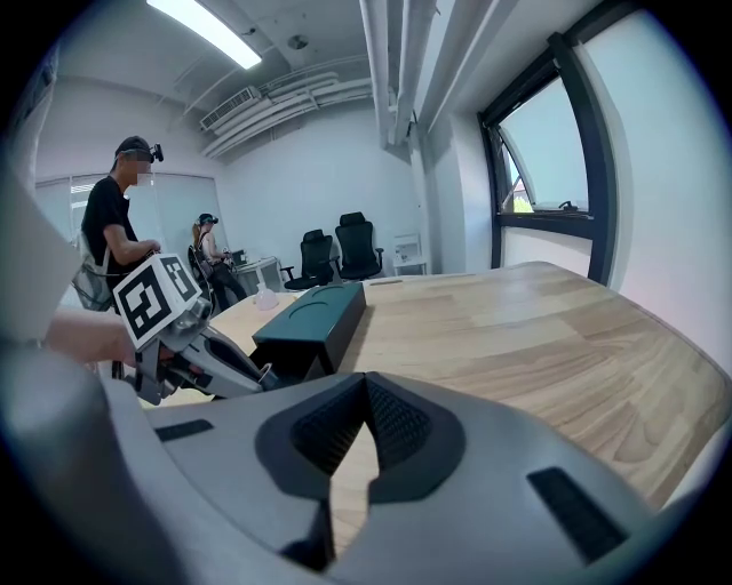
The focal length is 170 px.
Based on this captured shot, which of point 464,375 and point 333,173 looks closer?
point 464,375

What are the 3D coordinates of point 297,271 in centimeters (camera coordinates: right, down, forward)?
(-112.6, -29.7, 271.8)

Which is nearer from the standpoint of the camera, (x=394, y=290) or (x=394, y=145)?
(x=394, y=290)

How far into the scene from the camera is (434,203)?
196.0 centimetres

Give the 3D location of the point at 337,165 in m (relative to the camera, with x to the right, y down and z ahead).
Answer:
(-0.400, -1.735, 2.094)

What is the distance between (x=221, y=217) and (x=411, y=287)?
347.7 centimetres

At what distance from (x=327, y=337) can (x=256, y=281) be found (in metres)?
3.291

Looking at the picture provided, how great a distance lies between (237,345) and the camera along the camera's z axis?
209 mm

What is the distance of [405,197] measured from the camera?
2.186 m

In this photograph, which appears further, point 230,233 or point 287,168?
point 230,233

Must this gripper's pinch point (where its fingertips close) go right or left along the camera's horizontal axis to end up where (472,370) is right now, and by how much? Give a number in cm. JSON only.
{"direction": "right", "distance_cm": 15.6}

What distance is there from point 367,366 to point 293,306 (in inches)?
8.45

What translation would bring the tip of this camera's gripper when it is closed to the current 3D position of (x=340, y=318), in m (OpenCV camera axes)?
(-0.038, -0.004, 0.183)

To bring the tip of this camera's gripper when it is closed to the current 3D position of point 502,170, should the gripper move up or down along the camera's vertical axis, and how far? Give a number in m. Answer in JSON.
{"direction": "up", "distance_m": 1.002}

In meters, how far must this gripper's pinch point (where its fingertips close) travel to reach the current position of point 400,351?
0.194

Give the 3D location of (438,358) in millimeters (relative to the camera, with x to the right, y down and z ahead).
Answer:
(112, 107, 247)

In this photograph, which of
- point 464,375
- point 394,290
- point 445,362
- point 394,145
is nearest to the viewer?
point 464,375

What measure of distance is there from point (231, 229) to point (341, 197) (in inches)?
80.78

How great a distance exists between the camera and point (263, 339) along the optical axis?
25.9 centimetres

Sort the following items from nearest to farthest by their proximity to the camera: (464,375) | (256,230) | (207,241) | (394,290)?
(464,375) → (394,290) → (207,241) → (256,230)

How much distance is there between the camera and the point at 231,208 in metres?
2.376

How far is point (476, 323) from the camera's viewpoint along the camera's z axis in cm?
30.3

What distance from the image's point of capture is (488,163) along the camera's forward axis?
103.1 centimetres

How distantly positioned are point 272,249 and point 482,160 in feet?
9.664

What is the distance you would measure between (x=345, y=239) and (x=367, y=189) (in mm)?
766

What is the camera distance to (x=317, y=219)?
7.848 feet

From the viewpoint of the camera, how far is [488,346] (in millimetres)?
240
